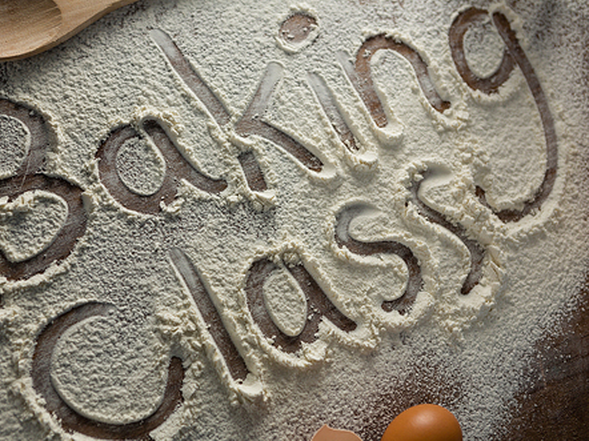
The z-distance from the camera to the brown egg at (424,425) is 39.3 cm.
